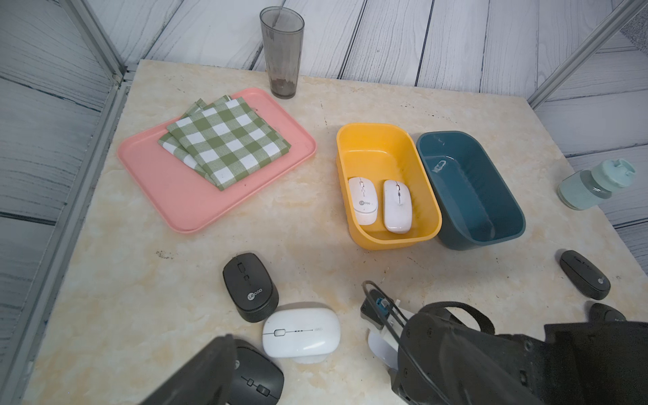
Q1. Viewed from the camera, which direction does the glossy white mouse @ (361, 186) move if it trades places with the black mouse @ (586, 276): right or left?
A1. Right

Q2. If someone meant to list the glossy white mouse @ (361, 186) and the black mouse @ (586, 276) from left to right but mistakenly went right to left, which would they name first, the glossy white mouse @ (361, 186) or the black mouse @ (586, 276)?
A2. The black mouse

